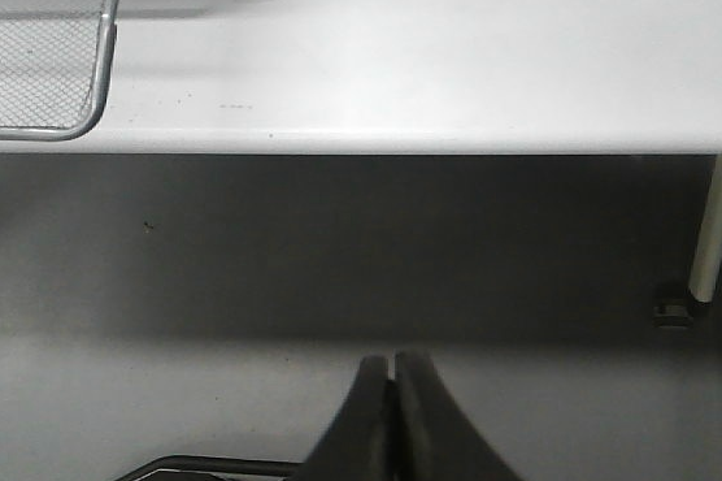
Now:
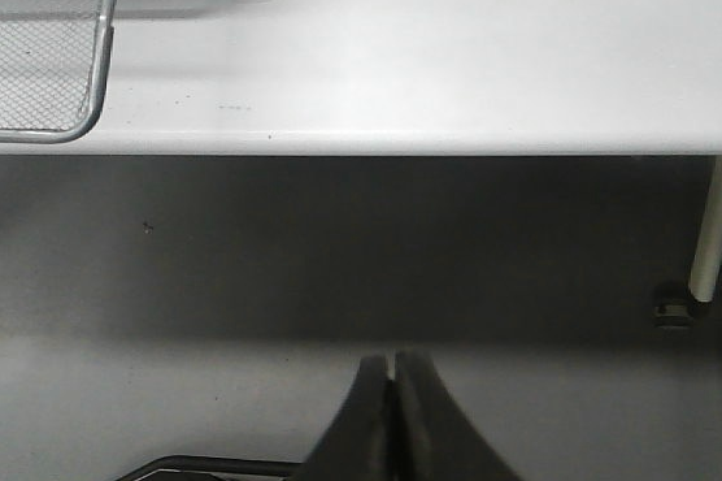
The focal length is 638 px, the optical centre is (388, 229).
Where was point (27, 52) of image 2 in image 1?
[30, 51]
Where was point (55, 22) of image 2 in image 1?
[57, 21]
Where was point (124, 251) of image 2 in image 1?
[124, 251]
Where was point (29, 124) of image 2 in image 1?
[32, 122]
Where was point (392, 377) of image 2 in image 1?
on the gripper
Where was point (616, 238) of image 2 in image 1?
[616, 238]
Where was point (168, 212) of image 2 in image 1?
[168, 212]
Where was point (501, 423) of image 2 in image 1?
[501, 423]
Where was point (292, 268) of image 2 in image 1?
[293, 268]
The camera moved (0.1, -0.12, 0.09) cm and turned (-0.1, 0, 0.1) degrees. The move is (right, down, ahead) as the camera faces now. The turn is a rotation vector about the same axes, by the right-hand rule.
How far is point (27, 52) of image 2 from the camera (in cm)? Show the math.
Same point in image 1: (30, 51)
Lens distortion: small
Corrected for the turn = (30, 51) rotated by (0.1, 0, -0.1) degrees = (30, 50)
Parallax in x = 30 − 27 = 3 px, too small to triangulate
Depth by eye ≈ 42.6 cm
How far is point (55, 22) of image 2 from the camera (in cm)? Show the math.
Same point in image 1: (57, 21)
Lens distortion: small
Corrected for the turn = (57, 21) rotated by (0.1, 0, -0.1) degrees = (56, 20)
Parallax in y = 20 − 22 = -2 px, too small to triangulate
Depth by eye ≈ 43.1 cm
